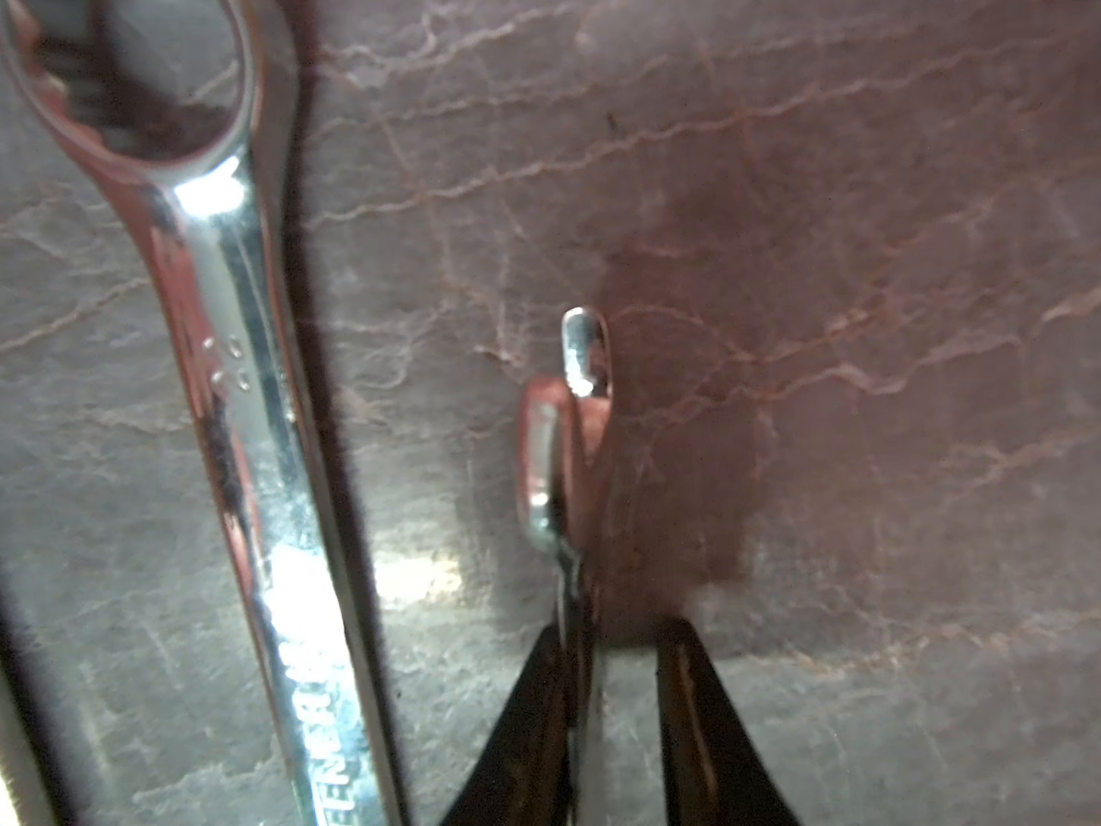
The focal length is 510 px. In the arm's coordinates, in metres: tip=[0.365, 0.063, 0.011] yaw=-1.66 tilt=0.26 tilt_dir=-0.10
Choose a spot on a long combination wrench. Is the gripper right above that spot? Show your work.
Long combination wrench: at (229, 357)
Where the gripper would land: (611, 653)
Offset right in the picture: about -0.061 m
Offset up in the picture: about 0.053 m
Picture right, in the arm's axes = (cos(yaw), sin(yaw)) = (cos(-1.66), sin(-1.66)) = (-0.089, -0.996)
Picture up, in the arm's axes = (-sin(yaw), cos(yaw)) = (0.996, -0.089)
Move = offset right * picture right + offset up * picture up = -0.061 * (-0.089, -0.996) + 0.053 * (0.996, -0.089) = (0.058, 0.056) m
Goal = tip + move = (0.365, 0.063) + (0.058, 0.056) = (0.423, 0.119) m
Length of the move = sqrt(0.058^2 + 0.056^2) = 0.081 m
Lined up (within 0.02 m)? 0.081 >= 0.02, so no
